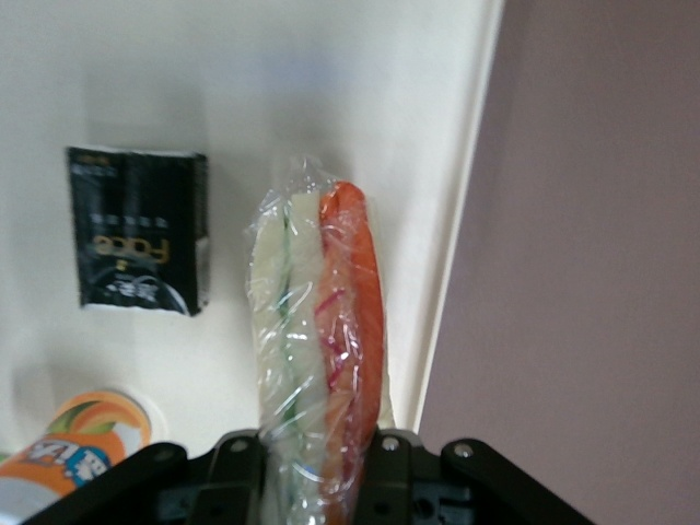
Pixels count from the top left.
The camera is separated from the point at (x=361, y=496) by 81mm.
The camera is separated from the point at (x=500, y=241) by 218mm.
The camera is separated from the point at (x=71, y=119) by 194mm.
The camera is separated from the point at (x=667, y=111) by 207mm.
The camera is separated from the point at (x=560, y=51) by 197mm.
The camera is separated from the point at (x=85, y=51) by 187mm.
